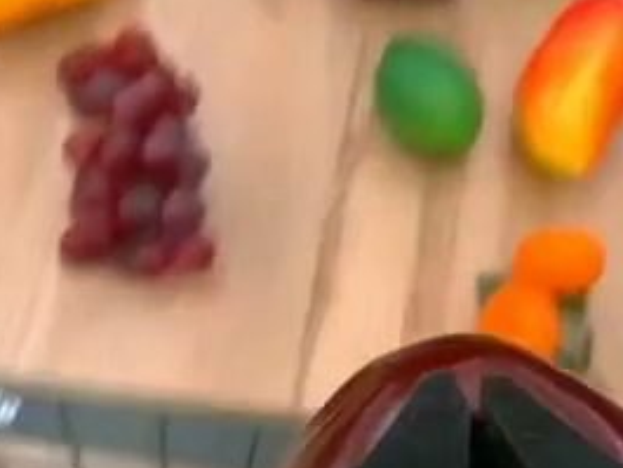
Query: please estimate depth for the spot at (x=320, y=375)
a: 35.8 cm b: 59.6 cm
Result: a: 35.8 cm
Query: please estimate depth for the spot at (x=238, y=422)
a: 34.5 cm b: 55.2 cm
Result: a: 34.5 cm
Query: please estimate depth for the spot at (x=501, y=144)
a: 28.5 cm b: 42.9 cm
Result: b: 42.9 cm
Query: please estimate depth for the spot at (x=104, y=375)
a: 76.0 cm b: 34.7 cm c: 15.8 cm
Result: b: 34.7 cm
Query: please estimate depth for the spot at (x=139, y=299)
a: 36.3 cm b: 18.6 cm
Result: a: 36.3 cm
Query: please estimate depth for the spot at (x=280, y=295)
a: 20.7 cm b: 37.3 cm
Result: b: 37.3 cm
